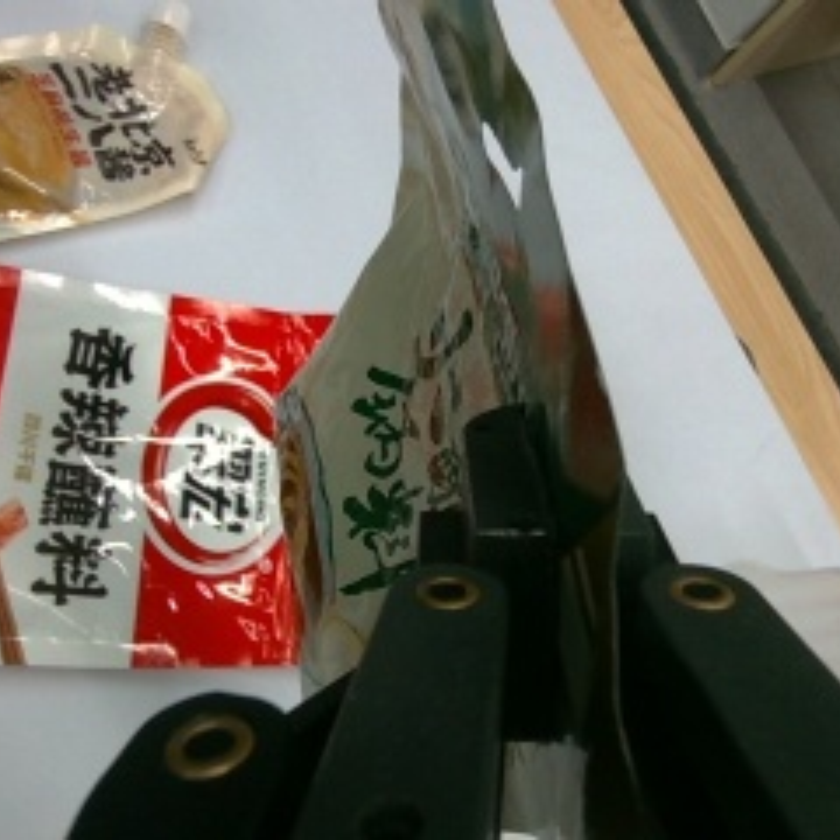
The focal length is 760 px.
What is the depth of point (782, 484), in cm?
44.8
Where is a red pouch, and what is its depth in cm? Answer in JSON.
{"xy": [47, 530], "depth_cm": 27.9}
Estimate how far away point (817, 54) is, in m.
1.642
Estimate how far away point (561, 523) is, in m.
0.082
